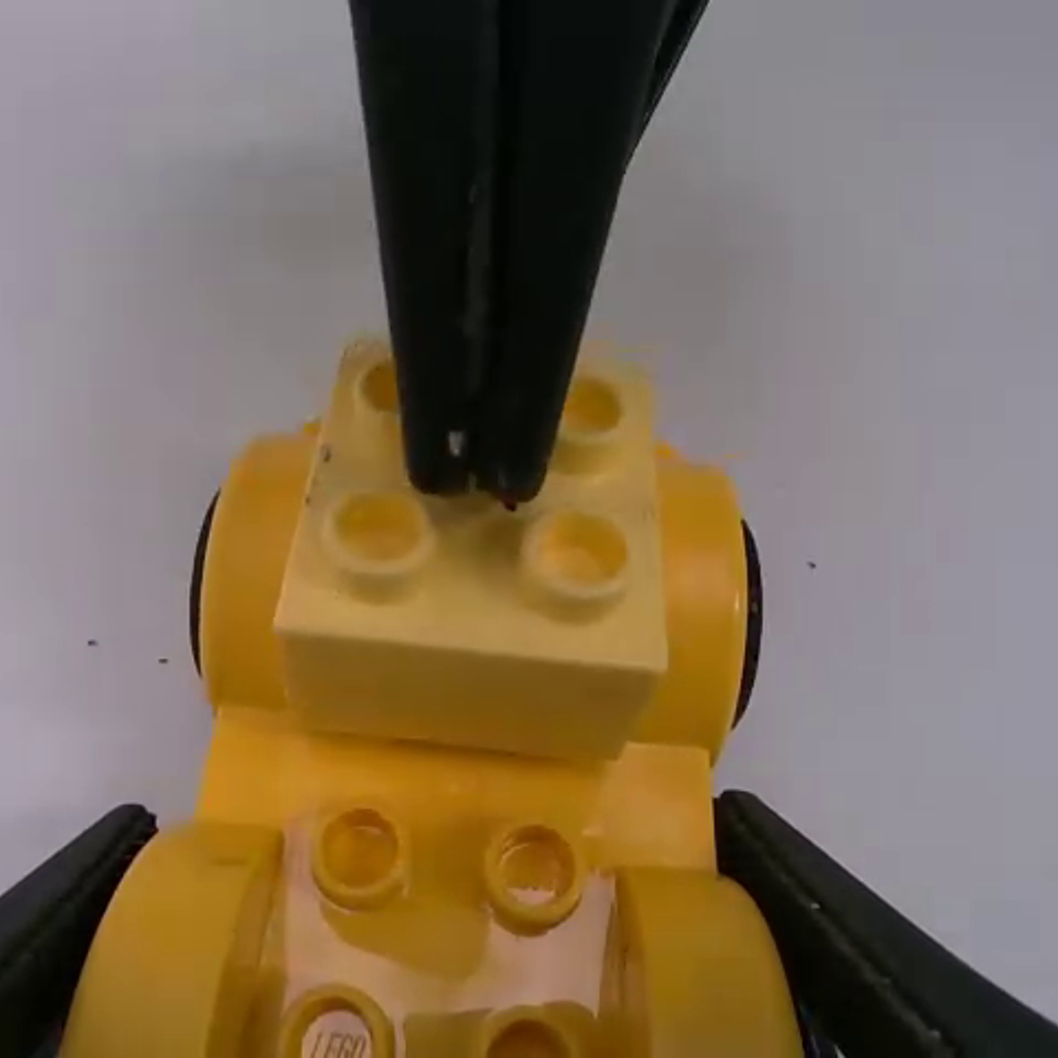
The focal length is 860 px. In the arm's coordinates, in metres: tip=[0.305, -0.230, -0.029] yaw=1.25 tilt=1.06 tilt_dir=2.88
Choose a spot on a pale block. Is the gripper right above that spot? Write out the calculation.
Pale block: at (470, 682)
Spot straight below the gripper: (428, 849)
Offset right in the picture ≈ 0.006 m
Offset up in the picture ≈ 0.006 m
Picture right, in the arm's axes = (cos(yaw), sin(yaw)) = (cos(1.25), sin(1.25)) = (0.315, 0.949)
Picture up, in the arm's axes = (-sin(yaw), cos(yaw)) = (-0.949, 0.315)
Move = offset right × picture right + offset up × picture up = 0.006 × (0.315, 0.949) + 0.006 × (-0.949, 0.315) = (-0.004, 0.008) m
Goal = tip + move = (0.305, -0.230) + (-0.004, 0.008) = (0.301, -0.222) m
Distance to move = √((-0.004)² + 0.008²) = 0.009 m
Lined up (within 0.02 m)? 0.009 < 0.02, so yes
